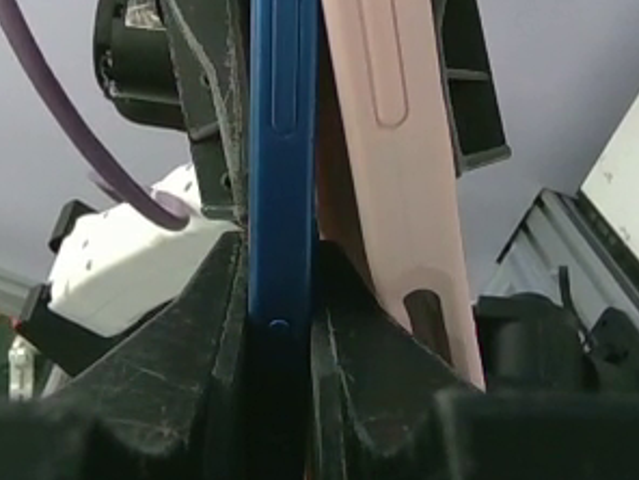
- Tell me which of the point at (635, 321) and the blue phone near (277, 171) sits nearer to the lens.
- The blue phone near (277, 171) is closer.
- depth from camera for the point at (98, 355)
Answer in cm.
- I'd estimate 53.8 centimetres.
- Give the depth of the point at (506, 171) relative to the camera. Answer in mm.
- Around 831 millimetres.
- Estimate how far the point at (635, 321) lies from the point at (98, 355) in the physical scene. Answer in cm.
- Looks like 39.1 centimetres.
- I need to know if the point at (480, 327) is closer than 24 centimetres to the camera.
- No
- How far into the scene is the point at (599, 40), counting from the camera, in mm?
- I'd estimate 770 millimetres.
